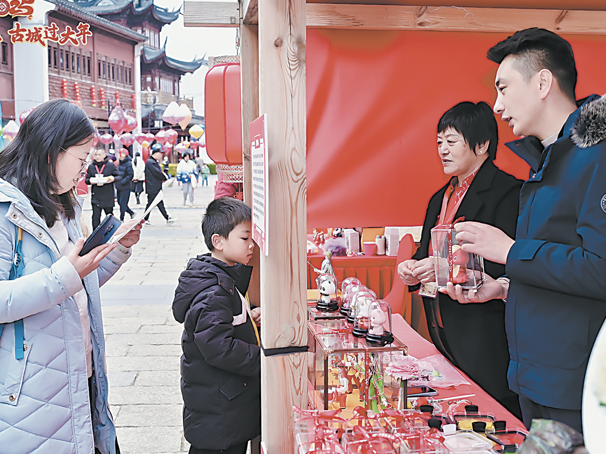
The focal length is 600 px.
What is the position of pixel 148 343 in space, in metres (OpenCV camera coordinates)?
(-1.43, 1.08, 5.51)

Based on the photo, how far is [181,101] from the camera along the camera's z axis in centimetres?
3815

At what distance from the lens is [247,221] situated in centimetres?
259

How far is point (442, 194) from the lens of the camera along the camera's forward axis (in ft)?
9.88

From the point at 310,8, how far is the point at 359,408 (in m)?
2.07

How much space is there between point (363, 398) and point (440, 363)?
65cm

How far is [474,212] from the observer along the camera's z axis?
8.77ft

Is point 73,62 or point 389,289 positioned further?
point 73,62

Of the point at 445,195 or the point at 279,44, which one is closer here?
the point at 279,44

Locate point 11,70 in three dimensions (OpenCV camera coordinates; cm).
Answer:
(-1085, -583, 2209)

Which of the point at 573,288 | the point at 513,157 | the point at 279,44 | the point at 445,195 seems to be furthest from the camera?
the point at 513,157

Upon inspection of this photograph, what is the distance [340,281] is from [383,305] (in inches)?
100

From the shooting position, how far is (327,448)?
1.59 metres

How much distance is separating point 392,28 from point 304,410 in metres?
2.20

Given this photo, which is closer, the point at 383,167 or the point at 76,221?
the point at 76,221

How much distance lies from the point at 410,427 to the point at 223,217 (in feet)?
4.15

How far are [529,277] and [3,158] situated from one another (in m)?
1.73

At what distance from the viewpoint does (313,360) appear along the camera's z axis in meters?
2.36

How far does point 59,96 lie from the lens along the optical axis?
24.0 metres

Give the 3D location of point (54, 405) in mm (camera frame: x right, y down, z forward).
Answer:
(-813, 585, 1948)

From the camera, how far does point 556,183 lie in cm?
165

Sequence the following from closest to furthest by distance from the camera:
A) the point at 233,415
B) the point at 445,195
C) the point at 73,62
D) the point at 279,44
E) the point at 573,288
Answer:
1. the point at 573,288
2. the point at 279,44
3. the point at 233,415
4. the point at 445,195
5. the point at 73,62

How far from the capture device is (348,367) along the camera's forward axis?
2.24m
